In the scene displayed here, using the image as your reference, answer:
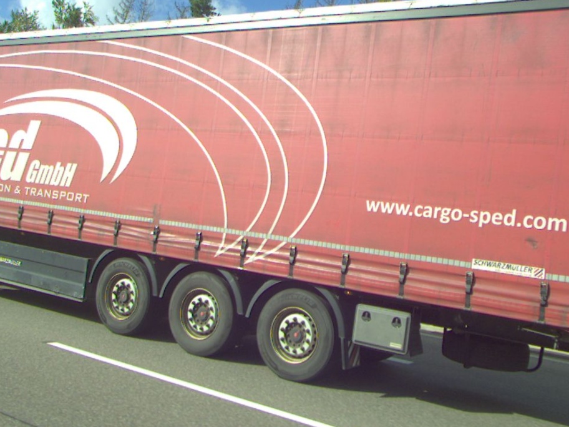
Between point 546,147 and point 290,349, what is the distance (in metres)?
3.25

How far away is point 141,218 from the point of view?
7.89m

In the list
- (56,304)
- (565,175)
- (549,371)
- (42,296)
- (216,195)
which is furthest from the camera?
(42,296)

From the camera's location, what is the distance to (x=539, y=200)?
5493mm

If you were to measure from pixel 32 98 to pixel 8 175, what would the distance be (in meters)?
1.17

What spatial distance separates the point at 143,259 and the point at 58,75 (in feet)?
9.37

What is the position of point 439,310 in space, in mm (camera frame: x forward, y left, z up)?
(6073, -1529, -928)

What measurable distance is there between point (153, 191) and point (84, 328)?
203 cm

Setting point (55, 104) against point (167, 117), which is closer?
point (167, 117)

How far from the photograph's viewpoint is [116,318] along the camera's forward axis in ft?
30.5

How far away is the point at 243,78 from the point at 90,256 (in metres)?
3.65

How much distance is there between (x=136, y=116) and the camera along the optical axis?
8.09 metres

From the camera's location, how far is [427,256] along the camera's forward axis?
19.4 ft

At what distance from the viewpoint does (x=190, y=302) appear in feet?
24.3

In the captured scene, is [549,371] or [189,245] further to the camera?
[189,245]

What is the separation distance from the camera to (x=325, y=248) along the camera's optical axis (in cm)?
675

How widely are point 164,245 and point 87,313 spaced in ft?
8.43

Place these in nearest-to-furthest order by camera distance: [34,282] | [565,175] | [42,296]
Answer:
[565,175] → [34,282] → [42,296]

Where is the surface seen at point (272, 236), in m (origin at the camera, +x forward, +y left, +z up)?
(6.84, 0.13, -0.26)

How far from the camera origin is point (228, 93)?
737 centimetres

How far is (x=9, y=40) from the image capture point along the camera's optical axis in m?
9.55

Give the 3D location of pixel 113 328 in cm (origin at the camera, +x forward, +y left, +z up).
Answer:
(827, 232, -151)

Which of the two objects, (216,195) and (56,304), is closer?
(216,195)
